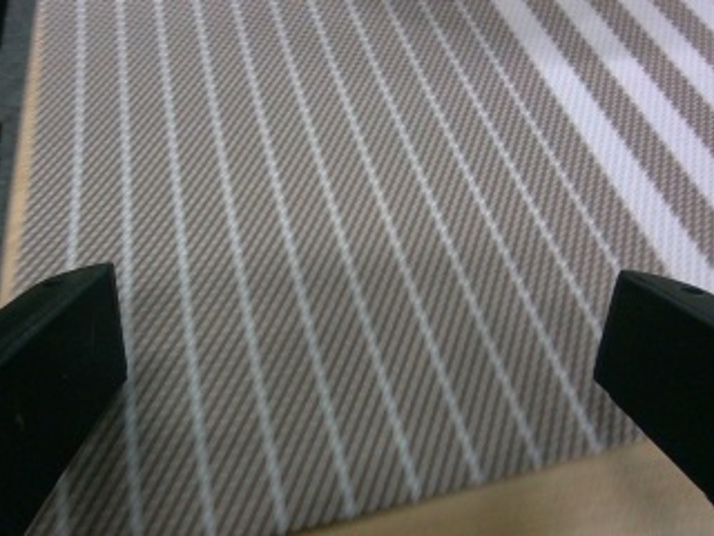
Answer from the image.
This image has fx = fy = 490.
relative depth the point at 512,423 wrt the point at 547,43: -6.3cm
